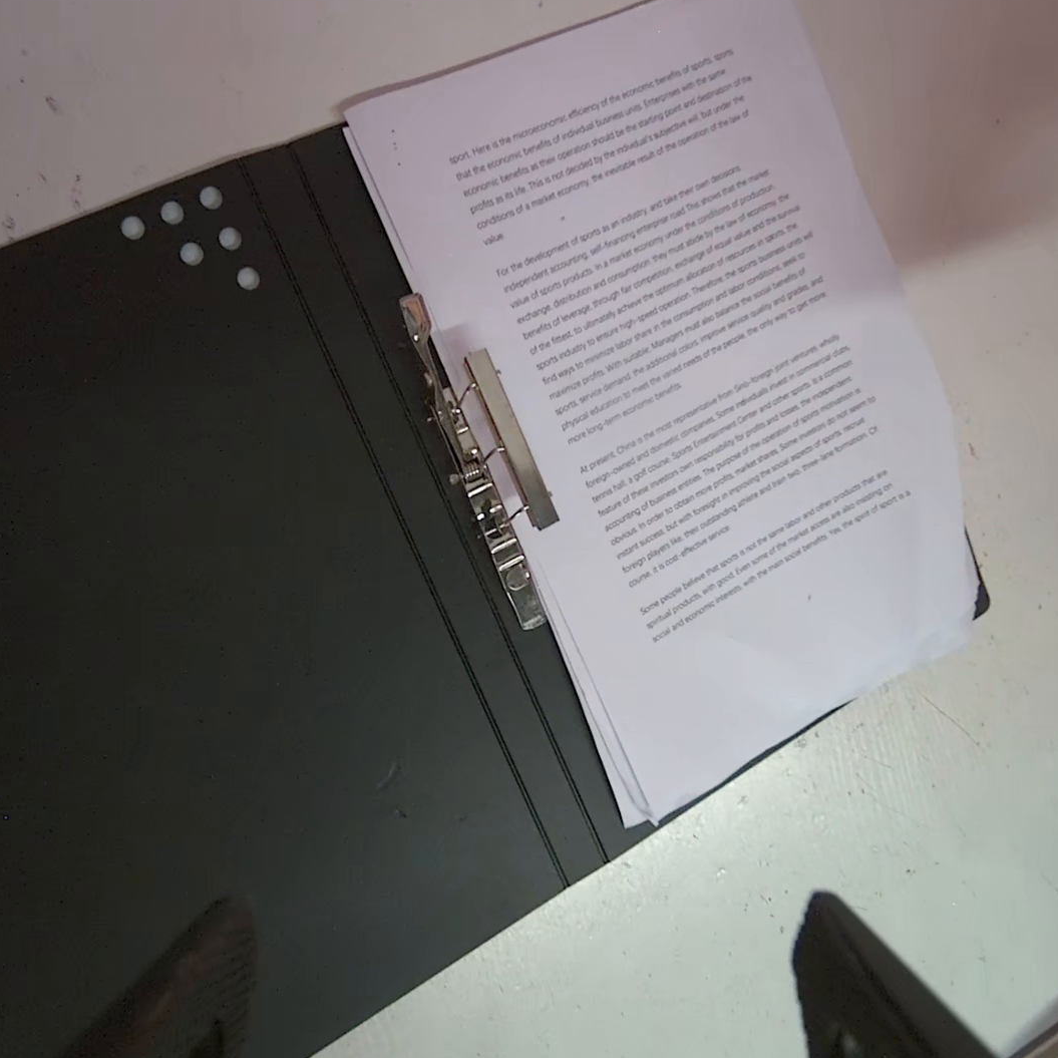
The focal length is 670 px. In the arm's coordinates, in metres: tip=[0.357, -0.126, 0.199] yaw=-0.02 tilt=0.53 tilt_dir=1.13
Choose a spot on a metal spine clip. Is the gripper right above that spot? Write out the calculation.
Metal spine clip: pixel (471, 476)
Where the gripper would land: (399, 704)
Offset right in the image ≈ 0.029 m
Offset up in the image ≈ 0.087 m
Image right, in the arm's axes = (cos(yaw), sin(yaw)) = (cos(-0.02), sin(-0.02)) = (1.000, -0.020)
Image up, in the arm's axes = (-sin(yaw), cos(yaw)) = (0.020, 1.000)
Move = offset right × image right + offset up × image up = 0.029 × (1.000, -0.020) + 0.087 × (0.020, 1.000) = (0.031, 0.086) m
Goal = tip + move = (0.357, -0.126) + (0.031, 0.086) = (0.388, -0.040) m
Distance to move = √(0.031² + 0.086²) = 0.091 m
Lined up (within 0.02 m)? 0.091 ≥ 0.02, so no
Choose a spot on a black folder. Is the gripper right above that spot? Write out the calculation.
Black folder: pixel (36, 548)
Where the gripper would land: (399, 704)
Offset right in the image ≈ -0.129 m
Offset up in the image ≈ 0.058 m
Image right, in the arm's axes = (cos(yaw), sin(yaw)) = (cos(-0.02), sin(-0.02)) = (1.000, -0.020)
Image up, in the arm's axes = (-sin(yaw), cos(yaw)) = (0.020, 1.000)
Move = offset right × image right + offset up × image up = -0.129 × (1.000, -0.020) + 0.058 × (0.020, 1.000) = (-0.128, 0.061) m
Goal = tip + move = (0.357, -0.126) + (-0.128, 0.061) = (0.229, -0.065) m
Distance to move = √((-0.128)² + 0.061²) = 0.142 m
Lined up (within 0.02 m)? 0.142 ≥ 0.02, so no
